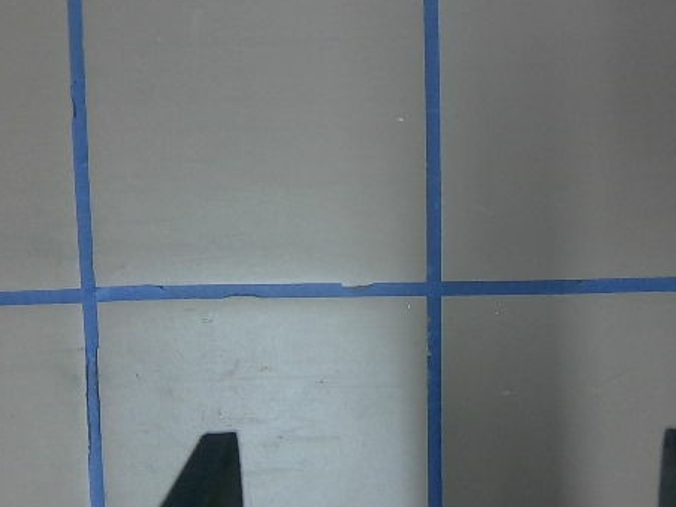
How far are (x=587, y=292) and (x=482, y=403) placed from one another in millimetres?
107

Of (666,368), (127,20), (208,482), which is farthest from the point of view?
(127,20)

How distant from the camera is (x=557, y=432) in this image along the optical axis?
473mm

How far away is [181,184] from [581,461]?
0.34 meters

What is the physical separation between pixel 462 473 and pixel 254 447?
0.15 metres

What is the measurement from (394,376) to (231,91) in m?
0.23

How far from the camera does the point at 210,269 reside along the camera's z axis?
49.6cm

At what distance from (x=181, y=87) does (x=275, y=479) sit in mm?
284

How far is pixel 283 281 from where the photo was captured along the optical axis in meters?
0.49

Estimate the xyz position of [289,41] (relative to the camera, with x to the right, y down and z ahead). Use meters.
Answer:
(-0.033, -0.148, 0.494)

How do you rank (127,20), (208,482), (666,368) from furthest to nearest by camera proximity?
(127,20)
(666,368)
(208,482)

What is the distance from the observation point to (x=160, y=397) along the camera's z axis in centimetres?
49.8

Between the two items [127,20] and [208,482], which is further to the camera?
[127,20]

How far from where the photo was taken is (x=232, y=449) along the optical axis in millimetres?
136

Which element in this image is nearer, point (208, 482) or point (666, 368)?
point (208, 482)

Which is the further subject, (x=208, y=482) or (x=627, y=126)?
(x=627, y=126)

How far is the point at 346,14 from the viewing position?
0.49 meters

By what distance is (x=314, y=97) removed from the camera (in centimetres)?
49.2

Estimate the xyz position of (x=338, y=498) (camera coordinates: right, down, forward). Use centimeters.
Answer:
(0.0, 17.4, 48.5)

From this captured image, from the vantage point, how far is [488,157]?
48.1 cm

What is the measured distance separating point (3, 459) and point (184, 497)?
45.6 centimetres

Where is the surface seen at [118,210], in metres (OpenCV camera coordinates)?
(-0.154, -0.030, 0.503)

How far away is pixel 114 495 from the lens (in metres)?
0.50
